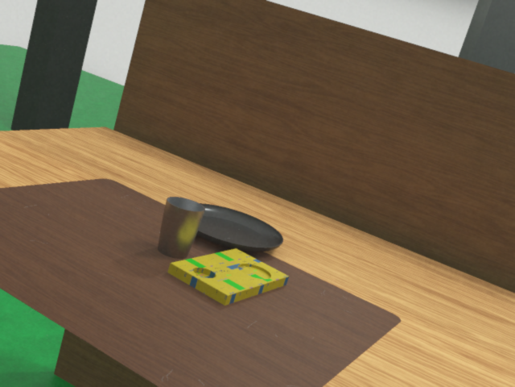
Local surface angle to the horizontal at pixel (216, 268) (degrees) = 1
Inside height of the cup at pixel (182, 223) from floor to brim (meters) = 0.059
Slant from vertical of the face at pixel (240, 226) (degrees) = 88
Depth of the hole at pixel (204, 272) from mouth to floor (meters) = 0.007
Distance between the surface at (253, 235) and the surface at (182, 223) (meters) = 0.204
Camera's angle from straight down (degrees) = 76
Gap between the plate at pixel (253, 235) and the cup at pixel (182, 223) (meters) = 0.042
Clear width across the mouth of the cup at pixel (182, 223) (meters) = 0.047
